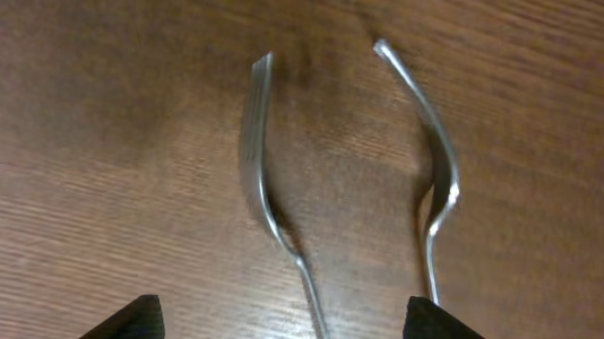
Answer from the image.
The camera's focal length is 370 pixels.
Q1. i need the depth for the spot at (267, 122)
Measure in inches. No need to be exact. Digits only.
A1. 5

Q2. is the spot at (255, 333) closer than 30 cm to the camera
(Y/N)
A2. Y.

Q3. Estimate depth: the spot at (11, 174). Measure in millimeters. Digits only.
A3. 127

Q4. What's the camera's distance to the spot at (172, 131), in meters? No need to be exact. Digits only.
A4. 0.14

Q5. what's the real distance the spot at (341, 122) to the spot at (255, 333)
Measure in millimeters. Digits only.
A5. 94

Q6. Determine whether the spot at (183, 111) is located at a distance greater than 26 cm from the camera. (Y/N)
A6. N.

